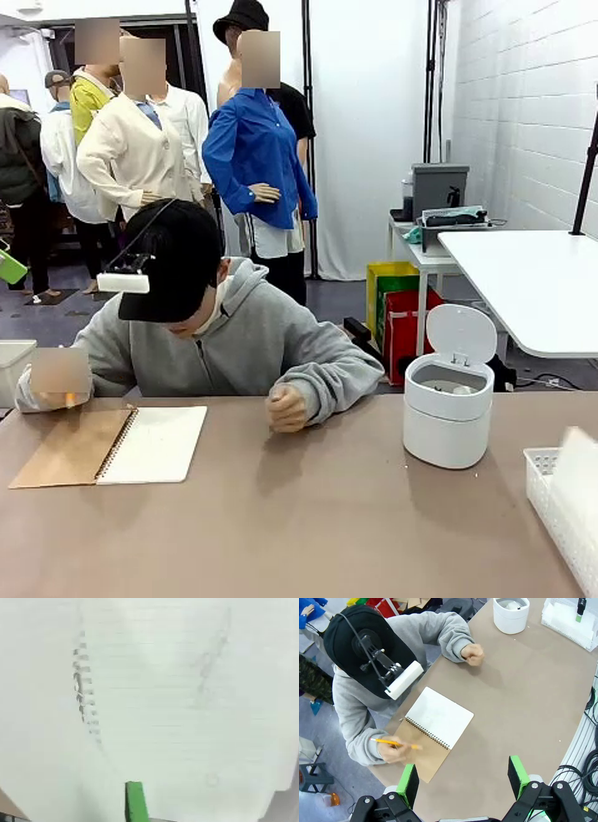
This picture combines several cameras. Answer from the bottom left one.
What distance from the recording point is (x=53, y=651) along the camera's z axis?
7.27 inches

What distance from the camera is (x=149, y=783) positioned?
0.818 feet

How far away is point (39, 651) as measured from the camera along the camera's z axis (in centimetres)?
17.3

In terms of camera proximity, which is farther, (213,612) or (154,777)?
(154,777)

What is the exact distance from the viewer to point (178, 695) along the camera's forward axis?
0.208m

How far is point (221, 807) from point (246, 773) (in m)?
0.039

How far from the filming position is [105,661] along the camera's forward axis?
0.202 m

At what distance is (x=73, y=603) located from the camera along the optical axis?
182 millimetres

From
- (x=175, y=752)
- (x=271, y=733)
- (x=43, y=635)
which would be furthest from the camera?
(x=175, y=752)

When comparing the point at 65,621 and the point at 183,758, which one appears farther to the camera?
the point at 183,758

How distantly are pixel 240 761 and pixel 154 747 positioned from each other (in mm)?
65

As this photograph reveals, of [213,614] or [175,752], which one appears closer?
[213,614]

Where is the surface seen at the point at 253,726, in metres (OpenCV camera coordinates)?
(0.073, 0.011, 0.210)

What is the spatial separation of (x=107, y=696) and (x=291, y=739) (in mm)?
135

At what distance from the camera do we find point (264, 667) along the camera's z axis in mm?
189

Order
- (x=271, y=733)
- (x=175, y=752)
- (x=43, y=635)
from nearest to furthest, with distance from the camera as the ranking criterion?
(x=43, y=635)
(x=271, y=733)
(x=175, y=752)

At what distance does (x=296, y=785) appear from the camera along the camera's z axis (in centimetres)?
23.1

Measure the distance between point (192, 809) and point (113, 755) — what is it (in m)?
0.081

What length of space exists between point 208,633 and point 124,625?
0.051m

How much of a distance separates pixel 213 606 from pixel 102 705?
101mm

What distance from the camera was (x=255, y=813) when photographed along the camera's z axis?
24.5 centimetres

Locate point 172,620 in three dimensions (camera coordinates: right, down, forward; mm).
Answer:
(15, -54, 183)

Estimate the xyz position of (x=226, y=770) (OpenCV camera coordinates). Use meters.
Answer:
(0.059, 0.046, 0.231)
